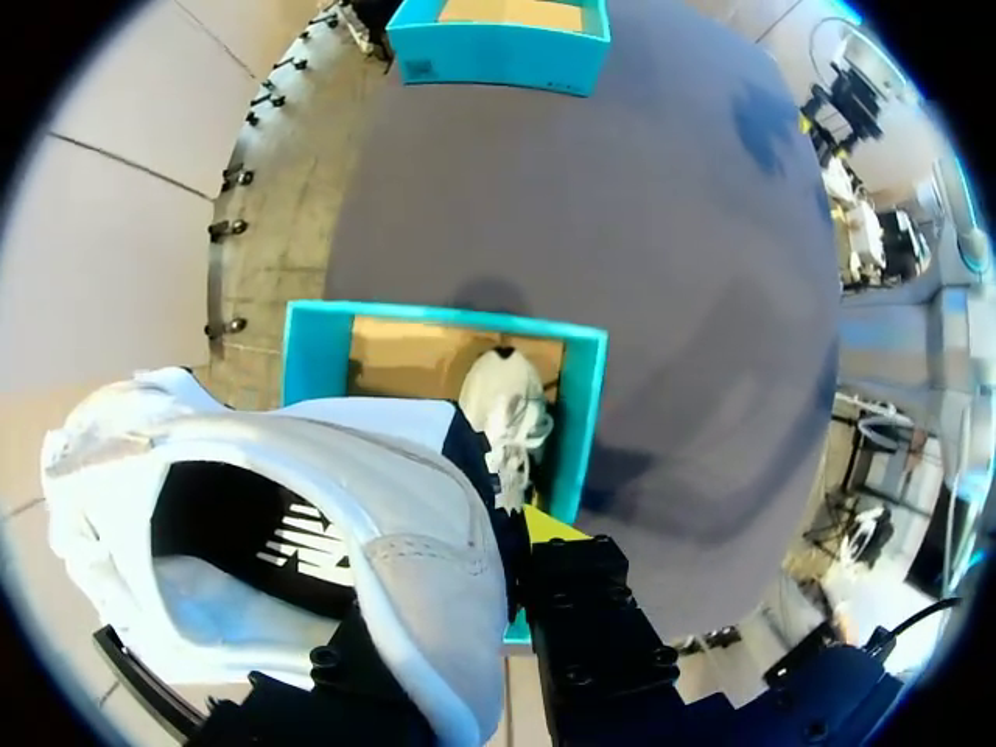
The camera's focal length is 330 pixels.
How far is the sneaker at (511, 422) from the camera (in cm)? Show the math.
Actual span ≈ 13.7 cm
Opposite edges: (486, 354), (530, 473)
Apparent span = sqrt((530 - 486)^2 + (473 - 354)^2) = 127 px
Distance from the camera = focal length * actual span / apparent span = 330 * 13.7 / 127 = 35.6 cm
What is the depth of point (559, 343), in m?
0.41
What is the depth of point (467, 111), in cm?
37.4
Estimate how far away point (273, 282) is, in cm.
114.8
